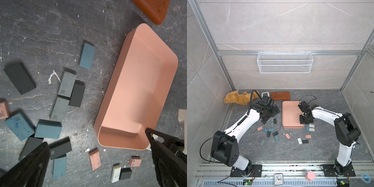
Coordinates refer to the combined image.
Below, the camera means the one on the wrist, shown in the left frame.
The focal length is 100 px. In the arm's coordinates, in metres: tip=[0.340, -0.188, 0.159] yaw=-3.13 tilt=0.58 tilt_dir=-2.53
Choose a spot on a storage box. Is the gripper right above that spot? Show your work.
Storage box: at (137, 90)
Going straight down, the gripper lands at: (69, 106)
Gap right in the image ≈ 0.191 m
Gap up in the image ≈ 0.015 m
Image right, in the arm's axes = (cos(yaw), sin(yaw)) = (cos(-3.13), sin(-3.13)) = (-1.000, -0.012)
Image up, in the arm's axes = (-sin(yaw), cos(yaw)) = (0.012, -1.000)
Move = gap right × image right + gap up × image up = 0.191 × (-1.000, -0.012) + 0.015 × (0.012, -1.000) = (-0.191, -0.017) m
Target = tip + move = (0.340, -0.188) + (-0.191, -0.017) = (0.149, -0.205) m
Length of the move = √((-0.191)² + (-0.017)²) = 0.192 m
Lined up (within 0.02 m)? 0.192 ≥ 0.02, so no
